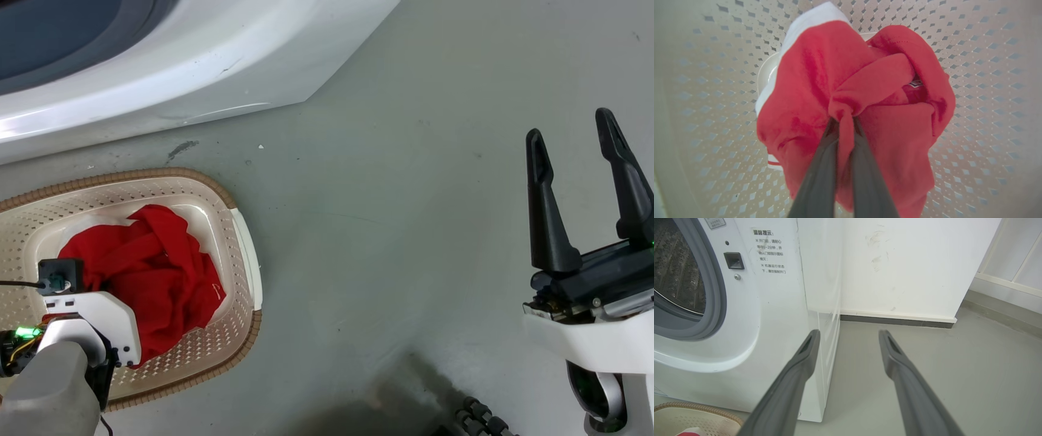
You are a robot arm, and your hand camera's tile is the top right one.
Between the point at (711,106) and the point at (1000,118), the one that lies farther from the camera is the point at (1000,118).
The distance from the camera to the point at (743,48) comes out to 0.149 meters.
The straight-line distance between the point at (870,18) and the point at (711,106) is 0.180 meters.
